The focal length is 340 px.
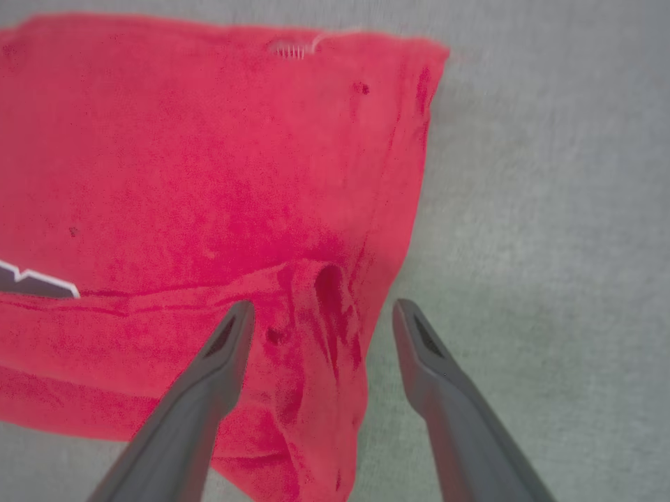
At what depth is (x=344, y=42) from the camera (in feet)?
0.52

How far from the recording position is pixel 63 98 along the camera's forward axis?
0.17 m

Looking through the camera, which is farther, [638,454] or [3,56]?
[3,56]

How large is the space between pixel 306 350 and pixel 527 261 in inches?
3.99

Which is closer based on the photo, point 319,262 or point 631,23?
point 319,262

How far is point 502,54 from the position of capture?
17.1 cm

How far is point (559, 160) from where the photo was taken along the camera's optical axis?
0.519 feet

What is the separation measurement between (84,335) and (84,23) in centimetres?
16.8

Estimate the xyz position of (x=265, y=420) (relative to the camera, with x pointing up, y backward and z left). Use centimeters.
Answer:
(-7.3, -14.6, 3.0)

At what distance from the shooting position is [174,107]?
0.17m

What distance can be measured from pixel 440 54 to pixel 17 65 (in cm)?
22.6

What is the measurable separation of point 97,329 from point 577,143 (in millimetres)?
234

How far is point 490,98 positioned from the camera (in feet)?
0.55

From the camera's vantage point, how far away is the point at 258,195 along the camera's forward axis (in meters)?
0.16

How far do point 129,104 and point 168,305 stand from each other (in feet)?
0.34

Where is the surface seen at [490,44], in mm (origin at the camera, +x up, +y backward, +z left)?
(103, -172, -78)

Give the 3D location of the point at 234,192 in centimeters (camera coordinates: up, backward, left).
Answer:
(2.7, -15.9, 4.7)

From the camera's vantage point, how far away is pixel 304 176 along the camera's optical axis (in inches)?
6.13

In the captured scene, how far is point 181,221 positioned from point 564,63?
200 millimetres

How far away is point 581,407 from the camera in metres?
0.14
